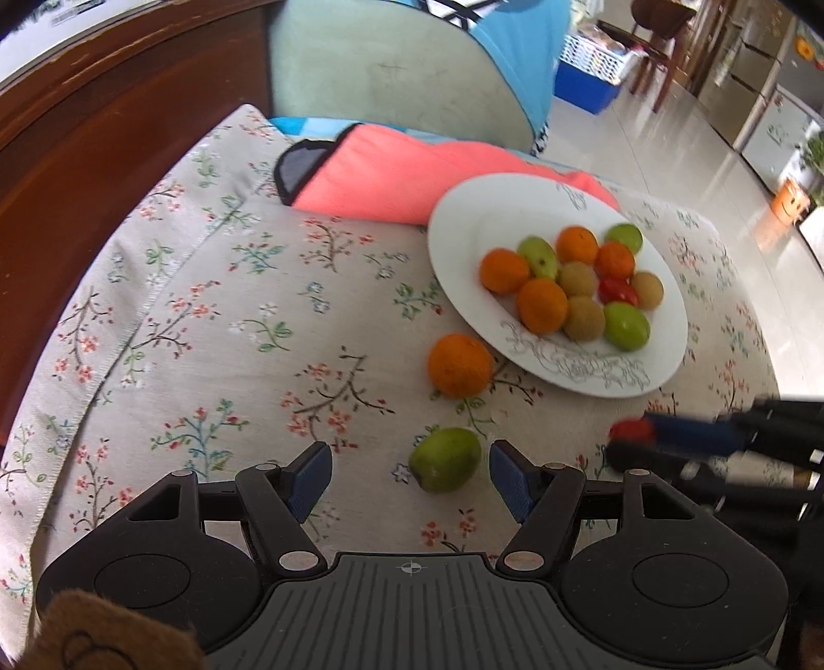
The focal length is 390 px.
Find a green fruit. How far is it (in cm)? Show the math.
Position in the image: (445, 458)
Edges: (419, 486), (473, 432)
Size in the image = √((473 − 419)² + (486 − 432)²) = 76 px
True size ≈ 3.4 cm
Distance from the camera = focal length × true size / size in the image = 390 × 3.4 / 76 = 17.4 cm
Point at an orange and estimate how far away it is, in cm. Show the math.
Position in the image: (459, 365)
Edges: (426, 366), (494, 366)
Size in the image = 494 − 426 = 68 px
True size ≈ 3.4 cm
Distance from the camera = focal length × true size / size in the image = 390 × 3.4 / 68 = 19.5 cm
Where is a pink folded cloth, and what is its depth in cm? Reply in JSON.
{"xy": [412, 174], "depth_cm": 27.3}
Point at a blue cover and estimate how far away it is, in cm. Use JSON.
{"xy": [525, 56], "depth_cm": 28.5}
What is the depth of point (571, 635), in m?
0.042
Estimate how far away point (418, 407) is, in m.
0.199
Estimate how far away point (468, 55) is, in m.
0.298
